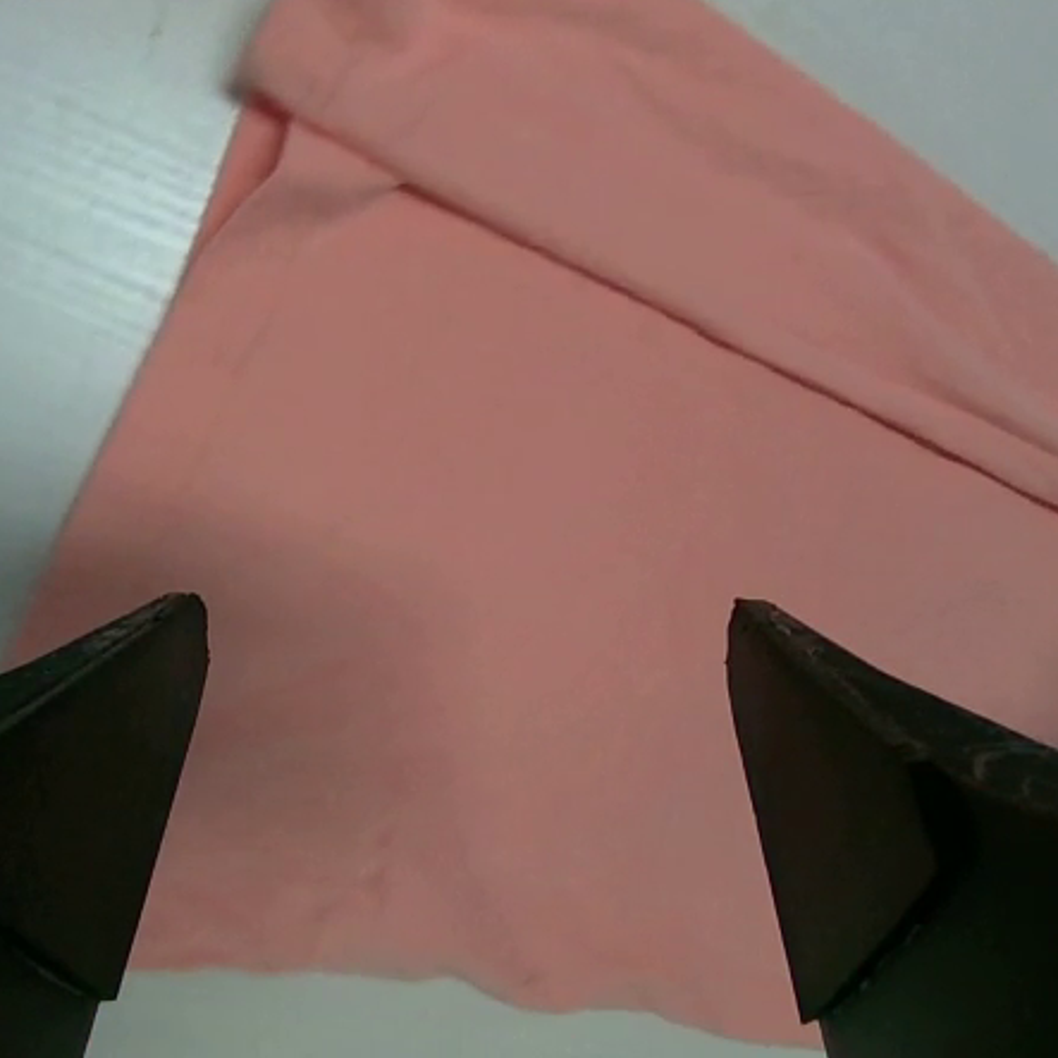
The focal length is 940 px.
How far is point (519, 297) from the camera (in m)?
0.30
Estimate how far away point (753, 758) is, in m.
0.13
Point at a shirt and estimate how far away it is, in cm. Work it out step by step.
Location: (657, 529)
Opposite edges: (612, 1005), (730, 26)
Size in the image = √((730 − 612)² + (1005 − 26)²) = 986 px
Real size ≈ 35.8 cm
Distance from the camera = focal length × real size / size in the image = 940 × 35.8 / 986 = 34.1 cm
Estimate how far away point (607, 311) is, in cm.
31.4
